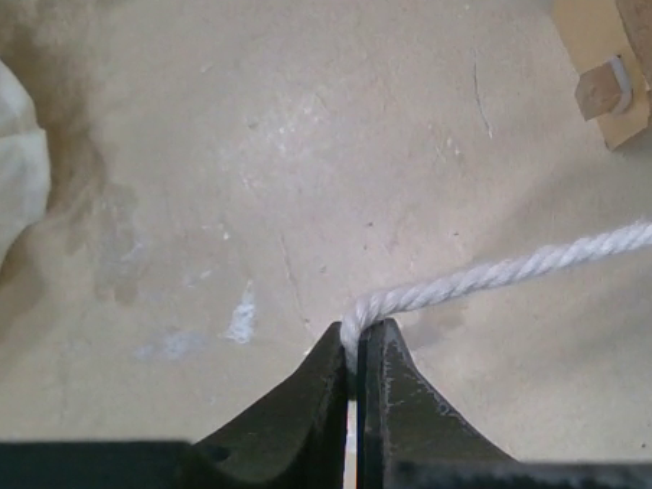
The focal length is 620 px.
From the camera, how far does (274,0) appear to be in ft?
0.902

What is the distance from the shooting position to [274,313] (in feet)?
0.939

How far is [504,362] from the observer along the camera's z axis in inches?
9.97

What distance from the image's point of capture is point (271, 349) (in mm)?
288

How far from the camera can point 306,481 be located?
66mm

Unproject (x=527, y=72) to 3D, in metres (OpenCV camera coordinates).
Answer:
(0.081, -0.070, 0.241)

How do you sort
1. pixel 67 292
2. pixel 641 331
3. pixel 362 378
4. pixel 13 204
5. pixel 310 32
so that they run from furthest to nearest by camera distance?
pixel 67 292
pixel 13 204
pixel 310 32
pixel 641 331
pixel 362 378

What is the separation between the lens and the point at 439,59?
253mm

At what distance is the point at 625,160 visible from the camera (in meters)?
0.231

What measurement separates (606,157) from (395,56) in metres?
0.096

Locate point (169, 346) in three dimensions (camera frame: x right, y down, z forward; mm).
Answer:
(-73, 48, 305)

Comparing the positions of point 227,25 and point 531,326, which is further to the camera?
point 227,25

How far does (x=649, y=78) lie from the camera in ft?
0.432

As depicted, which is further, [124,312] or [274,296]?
[124,312]

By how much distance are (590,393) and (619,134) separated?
0.347ft

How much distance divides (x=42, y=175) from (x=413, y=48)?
6.79 inches

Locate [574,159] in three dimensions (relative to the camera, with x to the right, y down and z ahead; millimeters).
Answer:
(100, -34, 237)

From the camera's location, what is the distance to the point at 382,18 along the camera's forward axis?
259 mm

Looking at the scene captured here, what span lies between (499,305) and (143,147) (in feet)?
0.590

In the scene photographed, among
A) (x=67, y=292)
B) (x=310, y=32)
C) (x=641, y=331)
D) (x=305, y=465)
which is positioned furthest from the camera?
(x=67, y=292)

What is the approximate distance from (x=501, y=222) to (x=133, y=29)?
0.634 ft

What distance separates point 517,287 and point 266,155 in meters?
0.124

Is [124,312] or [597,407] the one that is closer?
[597,407]
